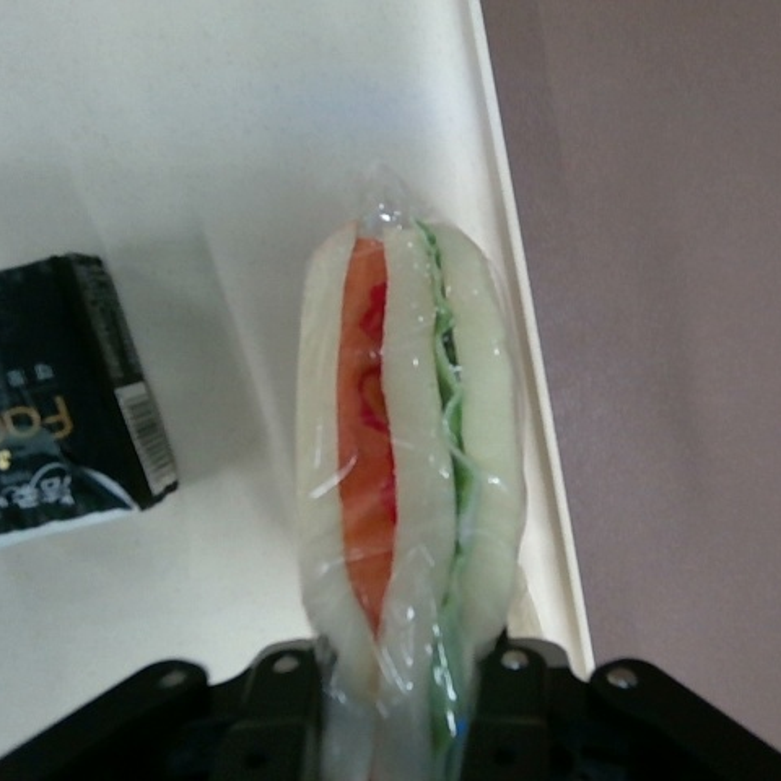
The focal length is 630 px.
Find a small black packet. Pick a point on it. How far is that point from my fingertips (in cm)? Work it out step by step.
Where the fingertips would meet: pixel (429, 606), depth ≈ 15.5 cm
Small black packet: pixel (46, 407), depth ≈ 16.3 cm
Ahead = object depth - fingertip depth = 16.3 - 15.5 = 0.8 cm
Right of the fingertips ≈ -10.1 cm
Down from the fingertips ≈ -4.9 cm
Distance = sqrt(ahead^2 + right^2 + down^2) = sqrt(0.8^2 + (-10.1)^2 + (-4.9)^2) = 11.3 cm
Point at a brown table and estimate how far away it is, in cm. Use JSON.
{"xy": [755, 324], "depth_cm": 21.3}
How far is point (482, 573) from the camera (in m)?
0.122
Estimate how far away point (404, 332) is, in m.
0.130
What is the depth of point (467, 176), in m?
0.196
